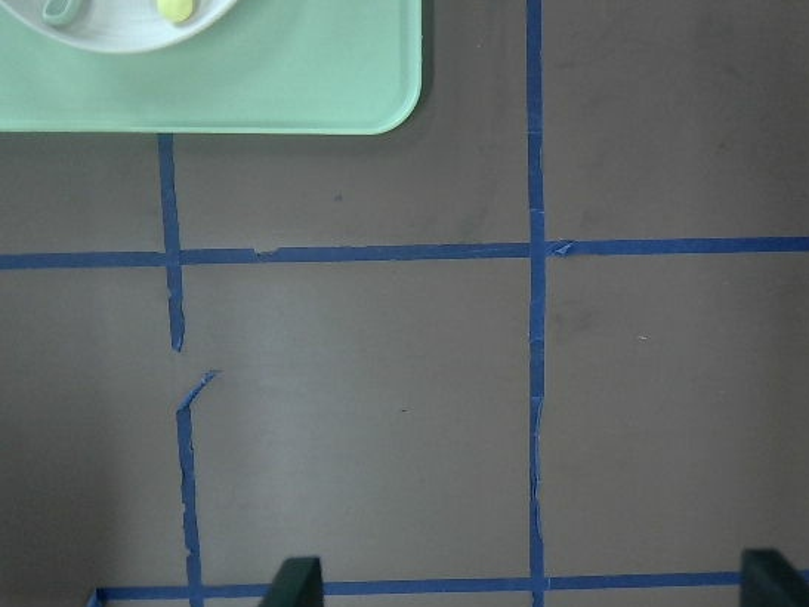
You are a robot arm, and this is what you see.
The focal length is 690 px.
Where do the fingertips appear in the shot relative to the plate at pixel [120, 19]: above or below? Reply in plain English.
In the shot, the fingertips are below the plate at pixel [120, 19].
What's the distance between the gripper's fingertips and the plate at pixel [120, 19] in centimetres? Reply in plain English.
About 44.4 cm from the plate at pixel [120, 19].
